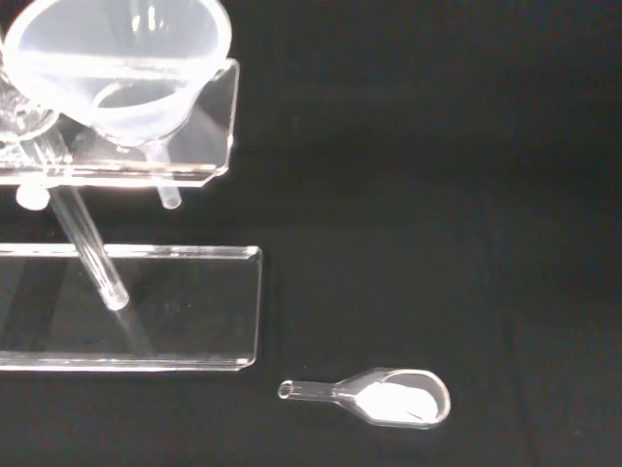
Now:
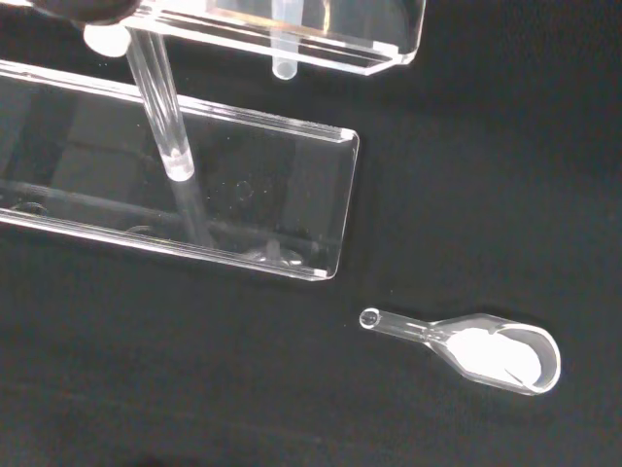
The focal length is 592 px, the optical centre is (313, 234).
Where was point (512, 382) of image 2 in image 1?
[414, 421]
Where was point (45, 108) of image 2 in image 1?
[6, 275]
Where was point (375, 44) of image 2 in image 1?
[203, 165]
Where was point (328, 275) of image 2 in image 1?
[248, 362]
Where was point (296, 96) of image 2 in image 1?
[210, 228]
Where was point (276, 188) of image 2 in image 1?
[199, 301]
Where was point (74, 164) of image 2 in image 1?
[31, 314]
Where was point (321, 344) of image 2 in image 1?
[249, 420]
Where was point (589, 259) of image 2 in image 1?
[460, 310]
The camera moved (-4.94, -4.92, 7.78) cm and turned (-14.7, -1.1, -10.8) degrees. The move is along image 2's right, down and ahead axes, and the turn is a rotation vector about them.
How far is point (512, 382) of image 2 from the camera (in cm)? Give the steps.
In image 1: (414, 421)
Lens distortion: small
Corrected for the turn = (414, 421) rotated by (14.7, 1.1, 10.8) degrees = (399, 280)
Shift in x = 399 − 512 = -113 px
Pixels from centre = 399 − 313 = 86 px
Depth = (focal length × move right − pixels from centre × move ahead) ÷ shift = (592 × (-4.94) − 86 × 7.78) ÷ (-113) = (-2924.48 − 669.08) ÷ (-113) = -3593.56 ÷ (-113) = 31.8 cm
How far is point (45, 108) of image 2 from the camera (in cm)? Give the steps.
In image 1: (6, 275)
Lens distortion: small
Corrected for the turn = (6, 275) rotated by (14.7, 1.1, 10.8) degrees = (24, 64)
Shift in y = 64 − 108 = -44 px
Pixels from centre = 64 − 234 = -170 px
Depth = (focal length × move down − pixels from centre × move ahead) ÷ shift = (592 × (-4.92) − (-170) × 7.78) ÷ (-44) = (-2912.64 − (-1322.6)) ÷ (-44) = -1590.04 ÷ (-44) = 36.1 cm
